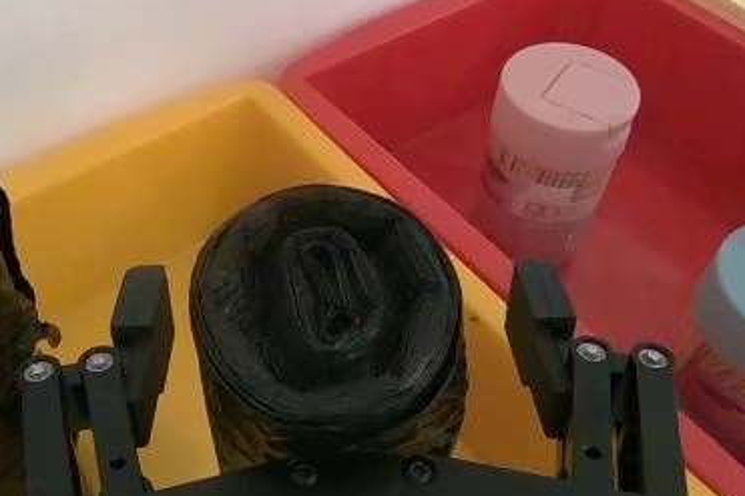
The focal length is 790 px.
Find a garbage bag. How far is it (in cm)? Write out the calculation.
Location: (324, 342)
Opposite edges: (193, 335), (462, 313)
Size in pixels = sqrt((462 - 193)^2 + (335 - 313)^2) = 270 px
True size: about 4.8 cm
Depth = focal length * true size / size in pixels = 790 * 4.8 / 270 = 14.0 cm
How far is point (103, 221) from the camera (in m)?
0.289
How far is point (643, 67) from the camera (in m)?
0.373
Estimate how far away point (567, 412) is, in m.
0.148
